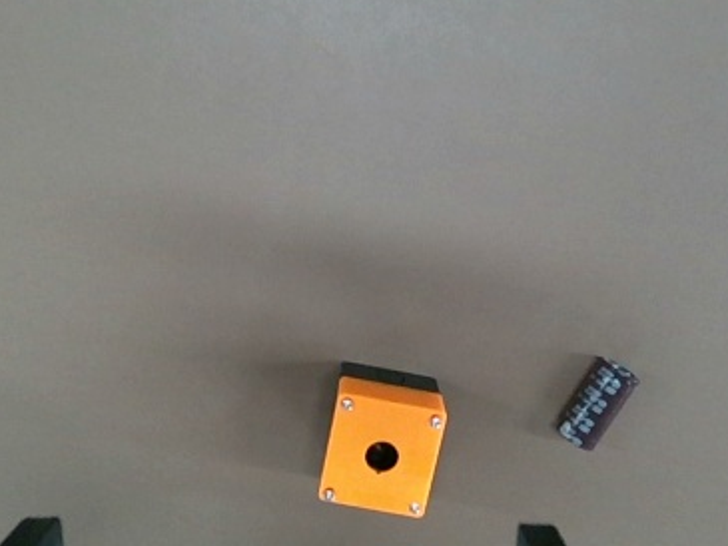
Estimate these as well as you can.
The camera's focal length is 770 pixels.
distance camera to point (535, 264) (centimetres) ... 54.1
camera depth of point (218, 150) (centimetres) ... 52.3
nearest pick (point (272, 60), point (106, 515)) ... point (272, 60)
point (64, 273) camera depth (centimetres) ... 54.2
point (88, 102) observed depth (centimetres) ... 51.5
